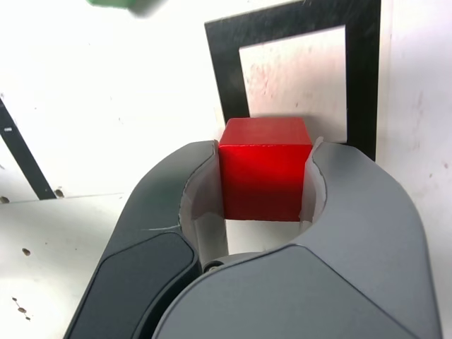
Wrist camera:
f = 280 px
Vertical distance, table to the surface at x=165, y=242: 13 cm
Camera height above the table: 18 cm
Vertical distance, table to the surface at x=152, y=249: 13 cm
